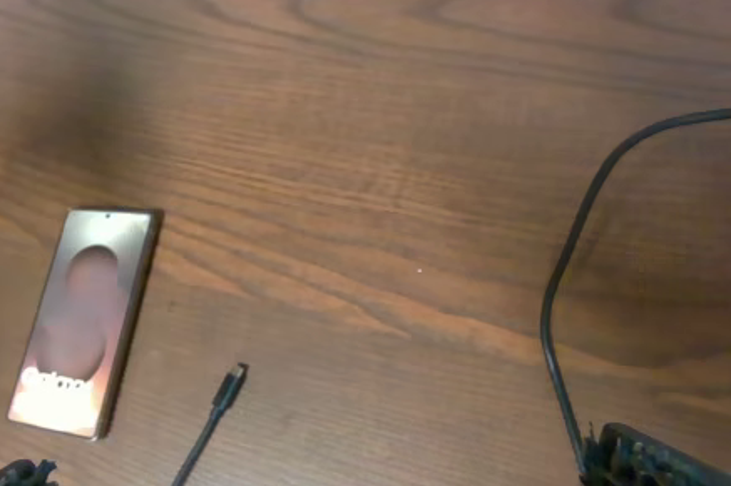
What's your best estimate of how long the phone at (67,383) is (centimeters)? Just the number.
15.8
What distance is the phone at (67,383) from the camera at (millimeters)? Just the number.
371
